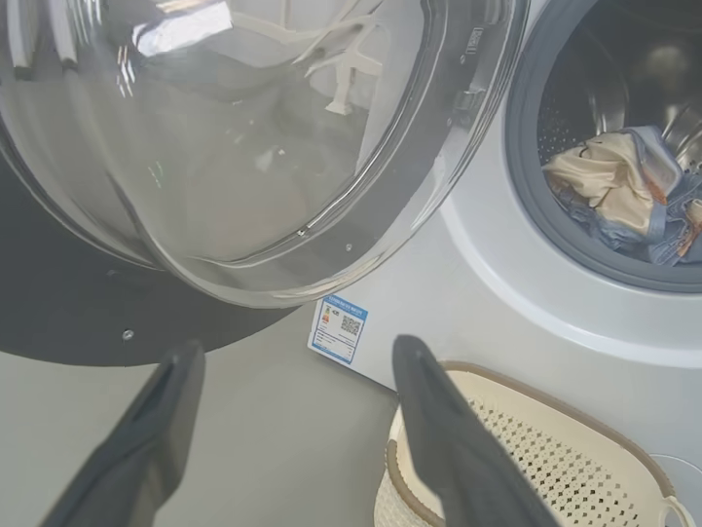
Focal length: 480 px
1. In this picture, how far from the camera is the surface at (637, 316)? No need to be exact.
Roughly 0.51 m.
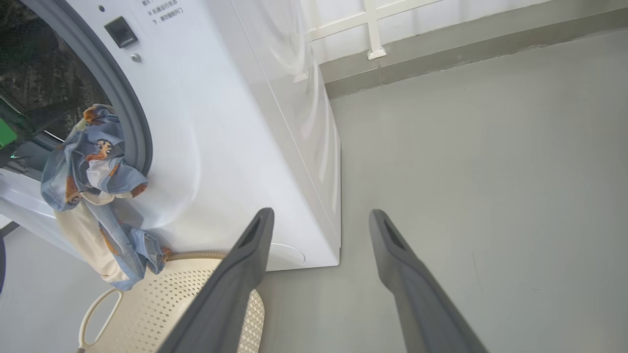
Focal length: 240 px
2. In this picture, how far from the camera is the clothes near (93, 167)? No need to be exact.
Roughly 0.30 m.
